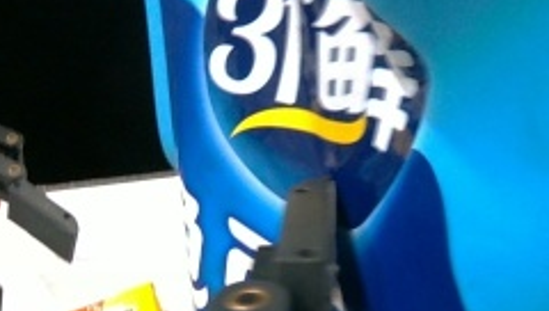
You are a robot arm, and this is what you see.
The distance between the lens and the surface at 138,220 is three hundred seventy millimetres.
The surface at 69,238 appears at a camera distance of two hundred thirty-eight millimetres.
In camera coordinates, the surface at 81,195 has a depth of three hundred ninety-nine millimetres.
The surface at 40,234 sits two hundred forty-six millimetres from the camera.
